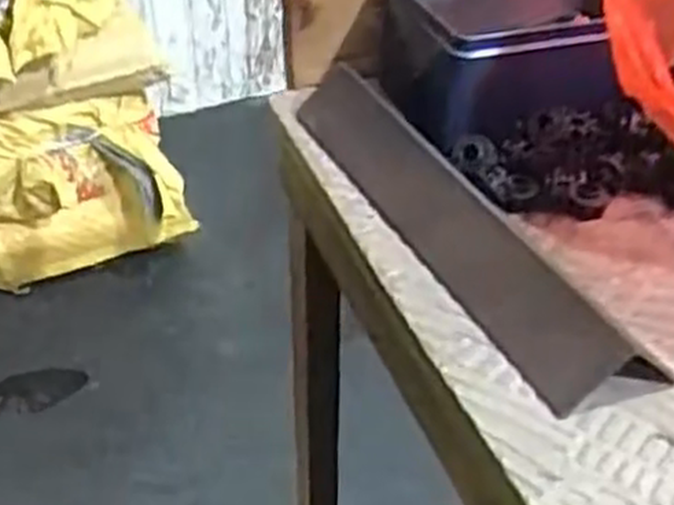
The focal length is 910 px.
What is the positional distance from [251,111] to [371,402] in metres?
1.365

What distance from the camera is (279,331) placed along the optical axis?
156.3cm

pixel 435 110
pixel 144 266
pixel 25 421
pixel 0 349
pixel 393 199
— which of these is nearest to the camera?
pixel 393 199

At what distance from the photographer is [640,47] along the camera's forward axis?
0.392 meters

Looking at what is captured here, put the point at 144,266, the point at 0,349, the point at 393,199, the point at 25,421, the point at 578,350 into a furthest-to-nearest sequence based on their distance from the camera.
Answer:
the point at 144,266 → the point at 0,349 → the point at 25,421 → the point at 393,199 → the point at 578,350

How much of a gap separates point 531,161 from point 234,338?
1212 millimetres

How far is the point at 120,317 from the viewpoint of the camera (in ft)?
5.558

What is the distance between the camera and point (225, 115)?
2.517 meters

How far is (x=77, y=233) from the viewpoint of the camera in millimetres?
1688

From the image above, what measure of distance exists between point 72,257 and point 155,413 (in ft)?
1.354

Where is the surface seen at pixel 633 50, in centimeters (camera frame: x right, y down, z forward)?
(12.3, -8.3, 39.8)

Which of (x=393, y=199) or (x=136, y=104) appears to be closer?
(x=393, y=199)

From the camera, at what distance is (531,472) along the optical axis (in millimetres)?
304

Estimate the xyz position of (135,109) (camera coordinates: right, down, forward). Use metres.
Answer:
(-0.377, -0.266, 1.704)

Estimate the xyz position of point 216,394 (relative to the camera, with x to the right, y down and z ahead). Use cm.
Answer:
(-20.2, 23.7, 150.0)

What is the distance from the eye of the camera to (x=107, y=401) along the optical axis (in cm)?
153.1

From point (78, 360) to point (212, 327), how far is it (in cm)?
24.8

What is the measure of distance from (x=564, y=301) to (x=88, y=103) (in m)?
1.405

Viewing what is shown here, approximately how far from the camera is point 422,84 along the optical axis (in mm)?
504

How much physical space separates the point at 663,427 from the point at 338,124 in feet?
0.730

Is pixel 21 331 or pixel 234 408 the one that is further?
pixel 21 331

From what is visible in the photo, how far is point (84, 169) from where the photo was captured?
5.418 ft

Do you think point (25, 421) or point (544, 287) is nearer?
point (544, 287)
